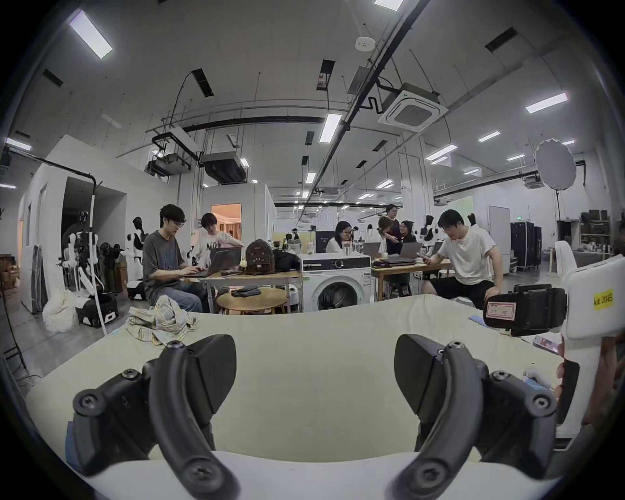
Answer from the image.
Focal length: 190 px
Q: What's the z-distance of pixel column 351, row 135 from the camera?
A: 6.30 metres.
Q: Camera distance of pixel column 386, row 313?
A: 0.94 metres.
Q: Given pixel column 430, row 213 and pixel column 232, row 165, return the one closer to the camera.
A: Pixel column 232, row 165.
